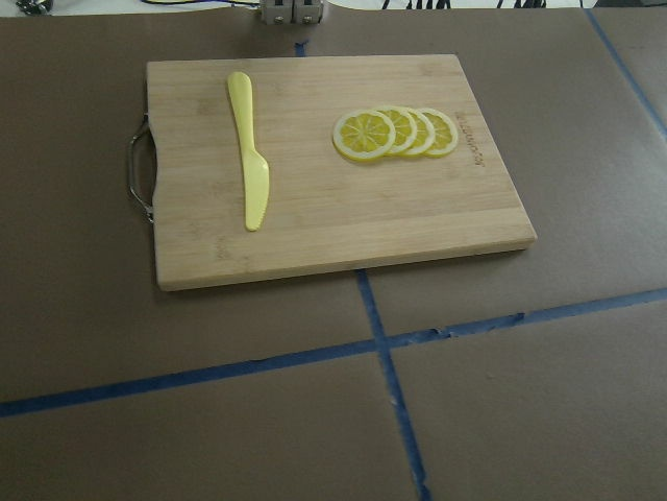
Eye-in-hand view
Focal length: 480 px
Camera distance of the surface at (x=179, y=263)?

~38.2 cm.

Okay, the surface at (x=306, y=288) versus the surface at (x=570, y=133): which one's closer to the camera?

The surface at (x=306, y=288).

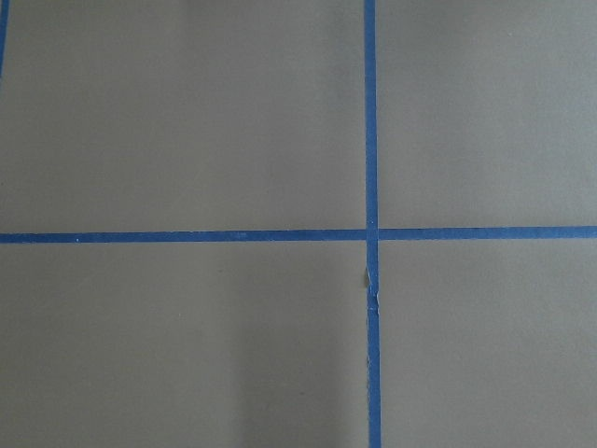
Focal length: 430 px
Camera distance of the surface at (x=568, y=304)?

~35.8 cm.

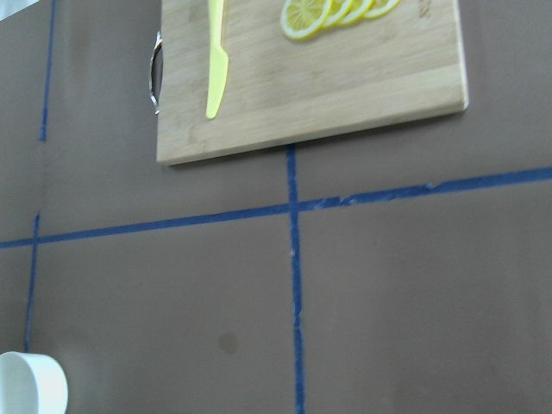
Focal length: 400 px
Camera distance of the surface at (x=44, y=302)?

~50.6 cm.

